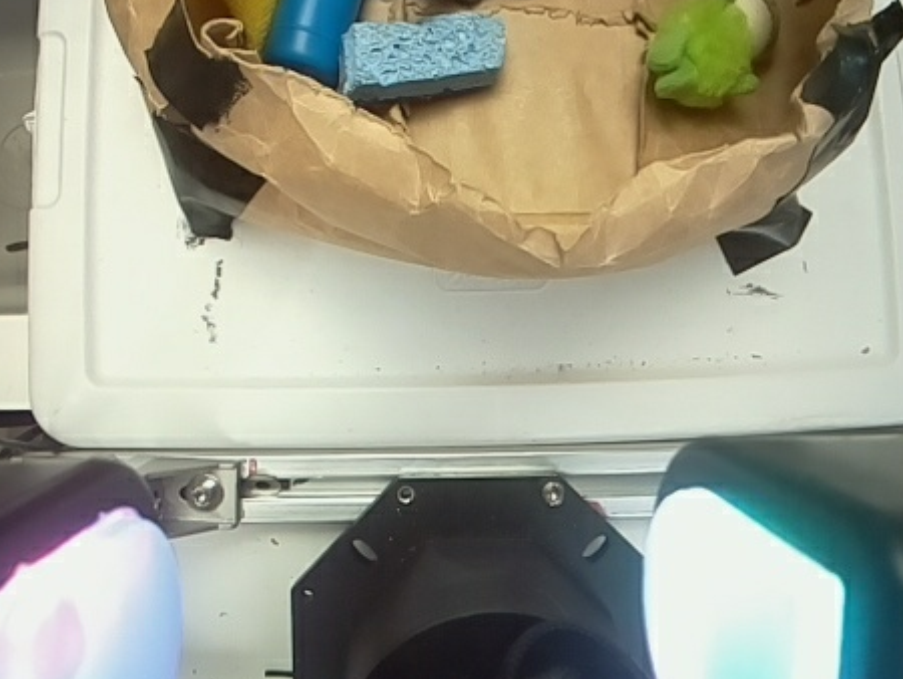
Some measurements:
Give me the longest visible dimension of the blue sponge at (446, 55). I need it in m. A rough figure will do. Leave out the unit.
0.07
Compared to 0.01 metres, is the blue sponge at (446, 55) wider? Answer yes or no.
yes
